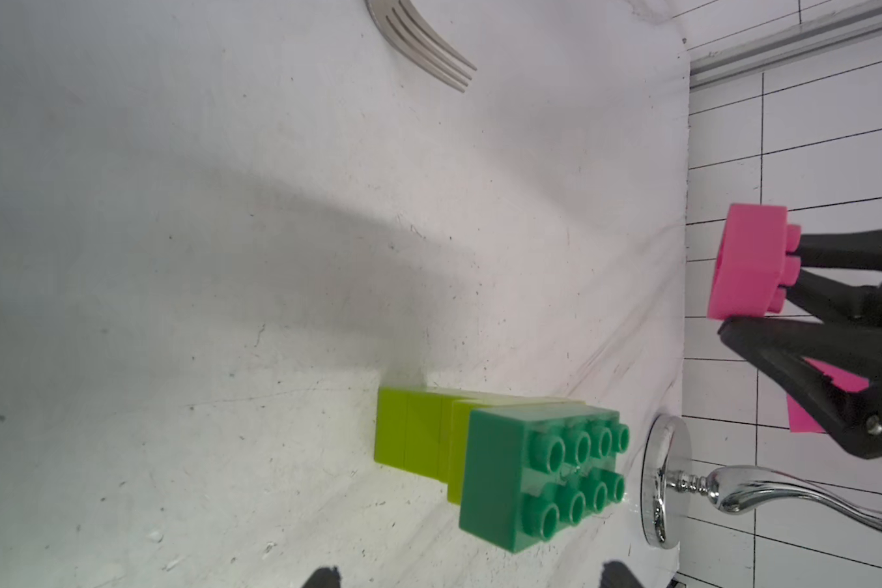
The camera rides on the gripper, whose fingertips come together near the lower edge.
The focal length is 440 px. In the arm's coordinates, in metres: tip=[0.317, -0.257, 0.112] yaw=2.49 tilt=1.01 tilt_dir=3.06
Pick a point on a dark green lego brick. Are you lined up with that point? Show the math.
Dark green lego brick: pixel (542, 452)
Going straight down, the gripper lands at: (251, 494)
Error right in the image ~ 0.031 m
Error up in the image ~ 0.021 m
Image right, in the arm's axes = (cos(yaw), sin(yaw)) = (cos(2.49), sin(2.49)) = (-0.795, 0.606)
Image up, in the arm's axes = (-sin(yaw), cos(yaw)) = (-0.606, -0.795)
Move = error right * image right + error up * image up = 0.031 * (-0.795, 0.606) + 0.021 * (-0.606, -0.795) = (-0.037, 0.002) m
Target = tip + move = (0.317, -0.257) + (-0.037, 0.002) = (0.280, -0.255) m
Distance to move = sqrt((-0.037)**2 + 0.002**2) = 0.037 m
Lined up (within 0.02 m)? 0.037 >= 0.02, so no
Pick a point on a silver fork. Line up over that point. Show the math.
Silver fork: pixel (412, 36)
Going straight down, the gripper lands at: (251, 494)
Error right in the image ~ 0.070 m
Error up in the image ~ 0.179 m
Image right, in the arm's axes = (cos(yaw), sin(yaw)) = (cos(2.49), sin(2.49)) = (-0.795, 0.606)
Image up, in the arm's axes = (-sin(yaw), cos(yaw)) = (-0.606, -0.795)
Move = error right * image right + error up * image up = 0.070 * (-0.795, 0.606) + 0.179 * (-0.606, -0.795) = (-0.164, -0.100) m
Target = tip + move = (0.317, -0.257) + (-0.164, -0.100) = (0.153, -0.357) m
Distance to move = sqrt((-0.164)**2 + (-0.100)**2) = 0.192 m
Lined up before the move (within 0.02 m)? 0.192 >= 0.02, so no
